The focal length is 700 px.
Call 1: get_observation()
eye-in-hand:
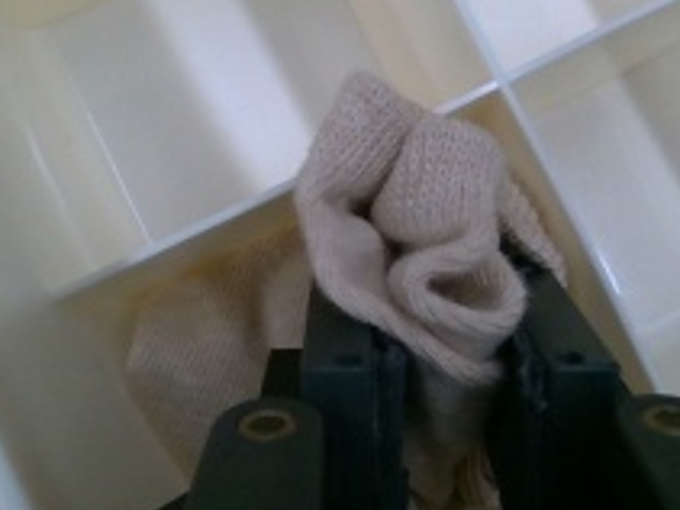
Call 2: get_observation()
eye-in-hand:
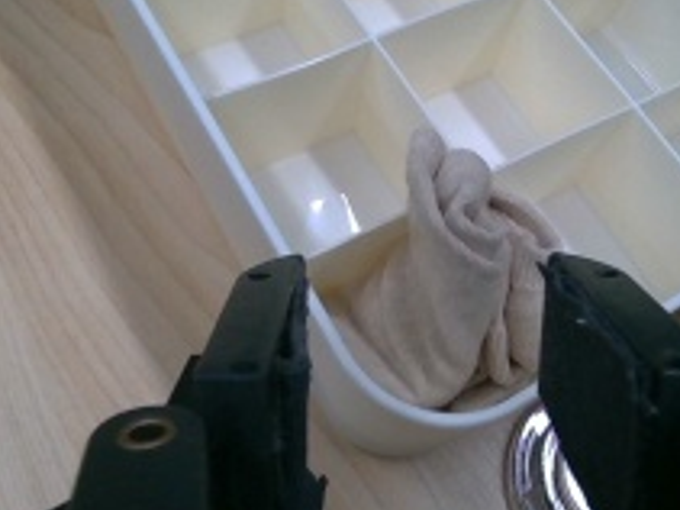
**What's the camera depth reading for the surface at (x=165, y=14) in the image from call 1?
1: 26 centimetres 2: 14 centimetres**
2

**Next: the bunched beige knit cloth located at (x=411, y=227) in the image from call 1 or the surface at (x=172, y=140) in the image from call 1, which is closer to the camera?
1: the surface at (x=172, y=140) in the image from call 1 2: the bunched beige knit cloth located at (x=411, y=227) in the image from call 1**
2

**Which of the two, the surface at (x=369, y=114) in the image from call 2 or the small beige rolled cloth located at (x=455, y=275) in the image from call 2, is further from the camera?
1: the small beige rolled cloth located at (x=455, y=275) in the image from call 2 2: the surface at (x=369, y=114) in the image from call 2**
2

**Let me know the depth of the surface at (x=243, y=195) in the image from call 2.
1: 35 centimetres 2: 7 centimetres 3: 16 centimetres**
3

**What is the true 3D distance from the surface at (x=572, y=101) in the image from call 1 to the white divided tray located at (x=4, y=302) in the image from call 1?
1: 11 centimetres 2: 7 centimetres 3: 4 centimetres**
1

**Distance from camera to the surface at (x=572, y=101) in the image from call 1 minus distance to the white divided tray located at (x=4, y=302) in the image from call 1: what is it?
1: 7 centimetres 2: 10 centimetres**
1

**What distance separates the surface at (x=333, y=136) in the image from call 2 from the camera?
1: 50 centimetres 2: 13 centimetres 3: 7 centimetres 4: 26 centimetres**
4

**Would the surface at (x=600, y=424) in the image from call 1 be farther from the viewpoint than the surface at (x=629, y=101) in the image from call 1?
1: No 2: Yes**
1

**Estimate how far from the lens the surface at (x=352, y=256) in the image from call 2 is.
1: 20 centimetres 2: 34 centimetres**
1

